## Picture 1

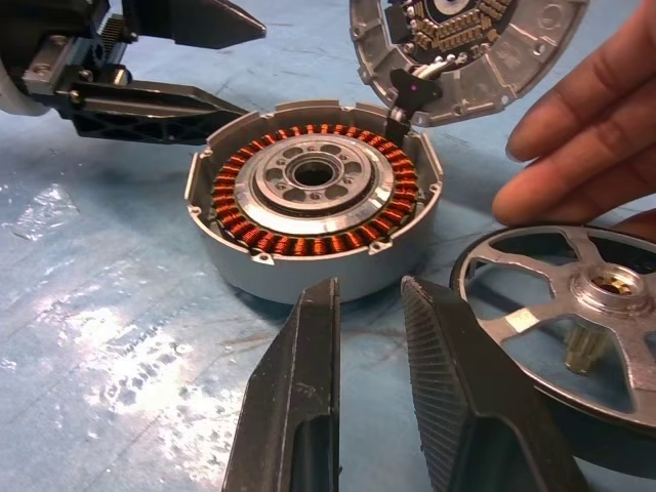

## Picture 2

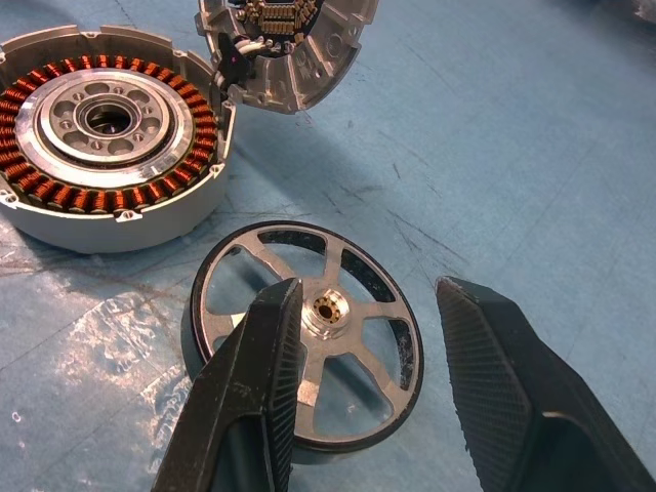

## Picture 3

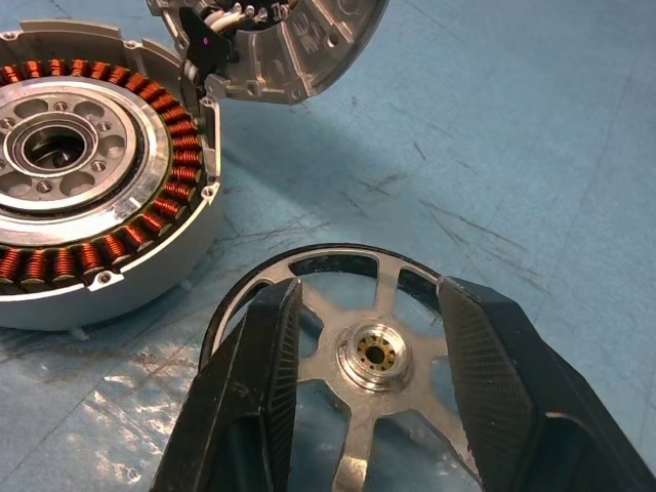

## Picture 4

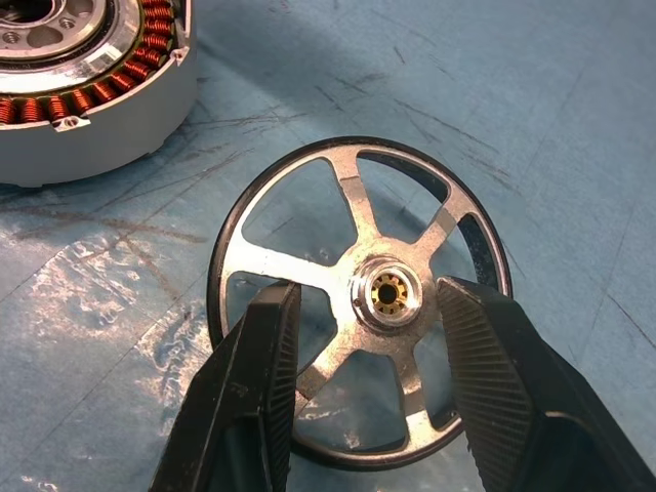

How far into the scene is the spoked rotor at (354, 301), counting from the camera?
96 millimeters.
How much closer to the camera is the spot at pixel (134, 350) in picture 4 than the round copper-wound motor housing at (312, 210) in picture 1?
29 millimeters.
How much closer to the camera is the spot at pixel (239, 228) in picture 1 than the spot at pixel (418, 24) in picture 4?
48 millimeters.
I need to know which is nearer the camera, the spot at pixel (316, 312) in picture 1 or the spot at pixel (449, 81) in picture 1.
The spot at pixel (316, 312) in picture 1.
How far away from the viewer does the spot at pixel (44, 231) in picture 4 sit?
117 millimeters.
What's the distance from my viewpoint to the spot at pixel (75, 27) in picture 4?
111 millimeters.
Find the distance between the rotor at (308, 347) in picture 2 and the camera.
133 millimeters.
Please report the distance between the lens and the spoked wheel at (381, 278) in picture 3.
138 millimeters.
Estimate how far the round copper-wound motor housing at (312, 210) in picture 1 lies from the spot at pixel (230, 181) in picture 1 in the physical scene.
39 millimeters.
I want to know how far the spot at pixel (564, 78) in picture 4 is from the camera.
194 millimeters.
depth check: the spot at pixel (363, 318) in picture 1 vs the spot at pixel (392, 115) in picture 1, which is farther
The spot at pixel (392, 115) in picture 1.
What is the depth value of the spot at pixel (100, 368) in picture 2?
136 millimeters.
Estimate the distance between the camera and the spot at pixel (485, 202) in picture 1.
179 millimeters.
